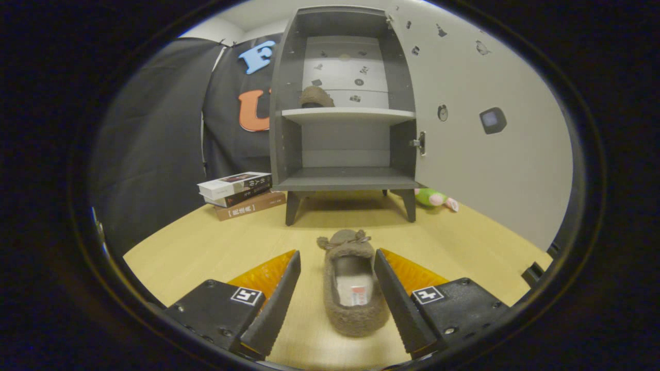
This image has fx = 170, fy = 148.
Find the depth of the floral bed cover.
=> Not in this picture.
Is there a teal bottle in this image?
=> No.
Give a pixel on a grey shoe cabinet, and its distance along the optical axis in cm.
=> (289, 103), 43.4 centimeters
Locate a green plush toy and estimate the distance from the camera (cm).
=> (433, 197), 47.4 centimeters
